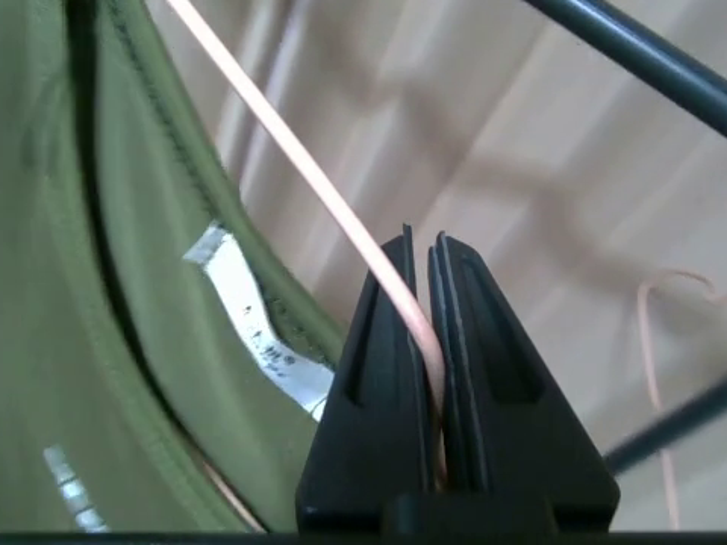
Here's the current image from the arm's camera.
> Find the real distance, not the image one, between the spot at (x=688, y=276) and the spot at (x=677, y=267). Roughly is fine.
17 mm
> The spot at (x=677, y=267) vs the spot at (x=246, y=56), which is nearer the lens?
The spot at (x=677, y=267)
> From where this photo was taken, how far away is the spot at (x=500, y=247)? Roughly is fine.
626 mm
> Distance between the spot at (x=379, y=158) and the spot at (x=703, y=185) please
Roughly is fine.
372 mm
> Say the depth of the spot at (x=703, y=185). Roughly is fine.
473 mm
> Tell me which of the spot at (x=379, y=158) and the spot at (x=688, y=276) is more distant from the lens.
The spot at (x=379, y=158)
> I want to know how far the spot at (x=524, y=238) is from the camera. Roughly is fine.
604 mm
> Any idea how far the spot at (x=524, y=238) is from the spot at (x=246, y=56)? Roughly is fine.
438 mm
